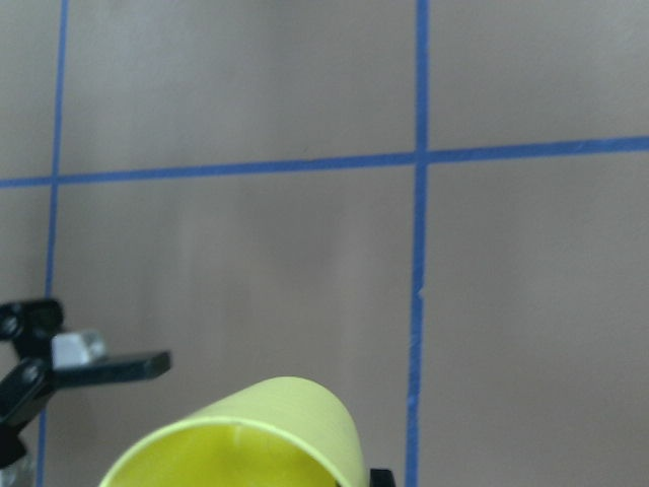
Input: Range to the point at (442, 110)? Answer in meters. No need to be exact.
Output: 0.37
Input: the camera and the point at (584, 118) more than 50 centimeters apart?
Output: no
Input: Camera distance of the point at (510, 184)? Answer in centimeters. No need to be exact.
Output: 35
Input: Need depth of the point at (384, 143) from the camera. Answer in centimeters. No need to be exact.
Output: 38
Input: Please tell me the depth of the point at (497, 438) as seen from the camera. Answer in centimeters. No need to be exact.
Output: 34
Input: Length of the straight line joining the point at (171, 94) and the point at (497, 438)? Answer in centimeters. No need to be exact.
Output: 41
